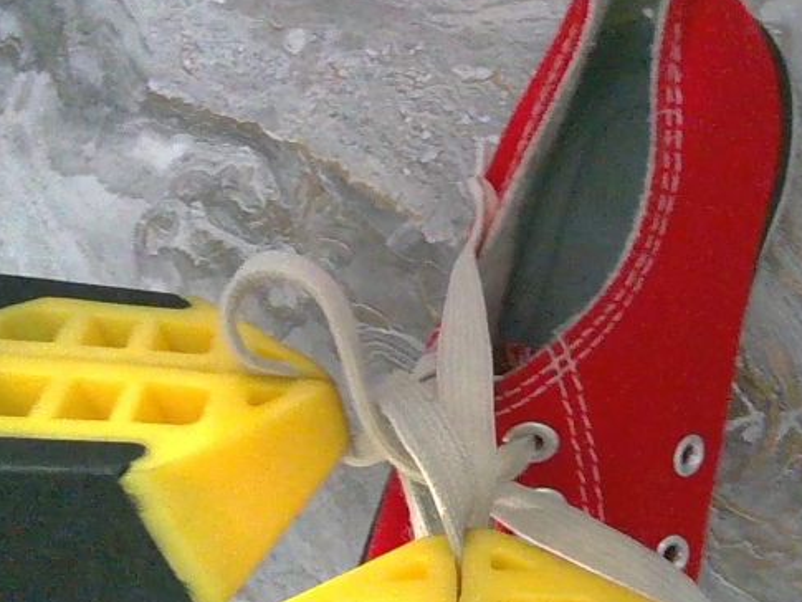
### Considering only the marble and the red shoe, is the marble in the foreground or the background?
the background

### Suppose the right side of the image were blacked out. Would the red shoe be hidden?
yes

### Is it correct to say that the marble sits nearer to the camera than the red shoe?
no

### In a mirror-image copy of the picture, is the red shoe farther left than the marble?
yes

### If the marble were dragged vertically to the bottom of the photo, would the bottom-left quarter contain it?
yes

